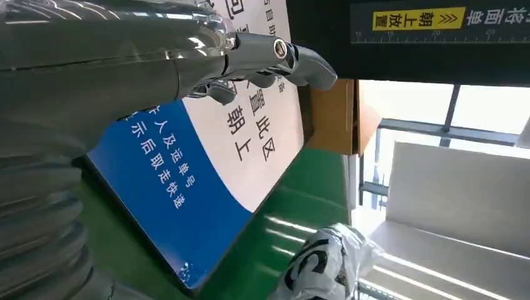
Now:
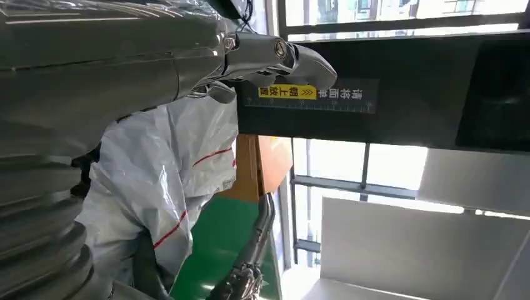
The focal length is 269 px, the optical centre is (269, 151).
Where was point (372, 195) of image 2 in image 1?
[455, 139]
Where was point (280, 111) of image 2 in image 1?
[401, 48]
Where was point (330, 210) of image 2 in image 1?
[403, 156]
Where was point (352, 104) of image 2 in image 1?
[522, 32]
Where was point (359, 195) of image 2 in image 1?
[439, 139]
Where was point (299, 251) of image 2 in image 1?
[364, 193]
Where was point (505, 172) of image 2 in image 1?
out of view
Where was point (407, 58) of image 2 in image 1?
out of view
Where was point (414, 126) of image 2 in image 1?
out of view
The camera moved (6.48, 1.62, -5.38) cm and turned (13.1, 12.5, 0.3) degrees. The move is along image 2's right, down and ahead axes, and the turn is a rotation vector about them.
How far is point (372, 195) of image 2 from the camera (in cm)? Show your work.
Match in image 1: (455, 139)
Lens distortion: small
With the camera's turn undone = (455, 139) rotated by (-13.1, -12.5, -0.3) degrees = (381, 198)
Shift in x = 381 - 372 = 9 px, too small to triangulate
Depth by eye ≈ 243.4 cm
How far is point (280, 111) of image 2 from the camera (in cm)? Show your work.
Match in image 1: (401, 48)
Lens distortion: small
With the camera's turn undone = (401, 48) rotated by (-13.1, -12.5, -0.3) degrees = (329, 119)
Shift in x = 329 - 280 = 49 px
Pixels from centre = 329 - 269 = 60 px
Depth = (focal length * move right - pixels from centre * move ahead) / shift = (269 * 6.48 - 60 * (-5.38)) / 49 = (1743.12 - (-322.8)) / 49 = 2065.92 / 49 = 42.2 cm
